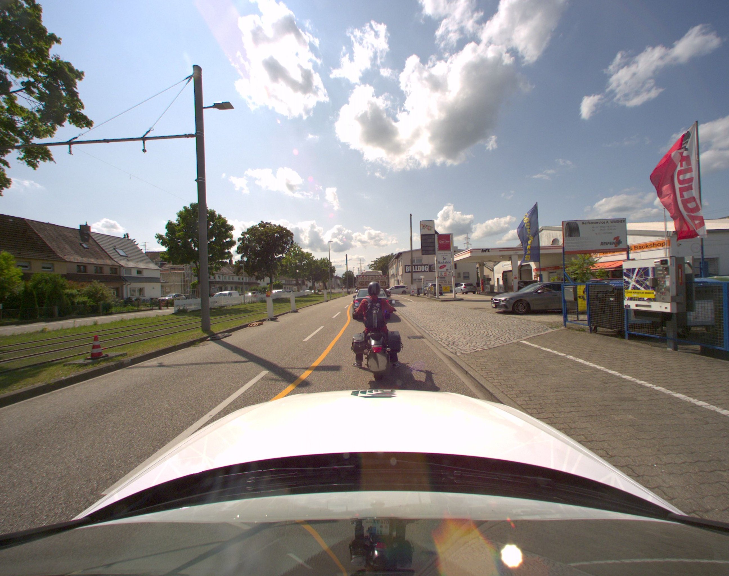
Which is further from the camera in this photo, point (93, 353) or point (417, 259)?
point (417, 259)

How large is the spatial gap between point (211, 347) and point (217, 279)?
59.0 m

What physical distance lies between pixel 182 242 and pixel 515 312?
24963mm

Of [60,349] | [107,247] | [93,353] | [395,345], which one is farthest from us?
[107,247]

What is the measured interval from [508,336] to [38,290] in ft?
110

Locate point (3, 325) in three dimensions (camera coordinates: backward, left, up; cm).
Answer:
(-1721, 2310, -245)

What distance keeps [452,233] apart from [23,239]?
4359 cm

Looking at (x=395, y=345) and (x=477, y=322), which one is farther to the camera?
(x=477, y=322)

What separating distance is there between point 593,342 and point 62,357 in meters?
13.2

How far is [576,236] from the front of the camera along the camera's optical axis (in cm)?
822

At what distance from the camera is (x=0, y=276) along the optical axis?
21.4m

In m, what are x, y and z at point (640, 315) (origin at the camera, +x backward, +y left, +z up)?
(-5.62, -5.59, -0.58)

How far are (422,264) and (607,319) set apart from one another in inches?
1705

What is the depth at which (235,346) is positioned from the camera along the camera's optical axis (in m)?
7.79

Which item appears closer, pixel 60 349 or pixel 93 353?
pixel 93 353

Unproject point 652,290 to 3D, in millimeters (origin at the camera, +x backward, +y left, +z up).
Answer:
(-5342, -5546, -89)

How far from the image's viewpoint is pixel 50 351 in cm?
793

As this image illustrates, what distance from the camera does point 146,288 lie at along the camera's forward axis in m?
40.4

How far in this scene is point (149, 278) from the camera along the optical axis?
134ft

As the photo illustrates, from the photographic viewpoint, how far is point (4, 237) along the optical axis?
2673 centimetres

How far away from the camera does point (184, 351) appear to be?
24.8 ft

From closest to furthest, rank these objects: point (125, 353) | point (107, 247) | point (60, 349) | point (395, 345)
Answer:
point (395, 345) < point (125, 353) < point (60, 349) < point (107, 247)

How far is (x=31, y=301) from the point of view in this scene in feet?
62.1
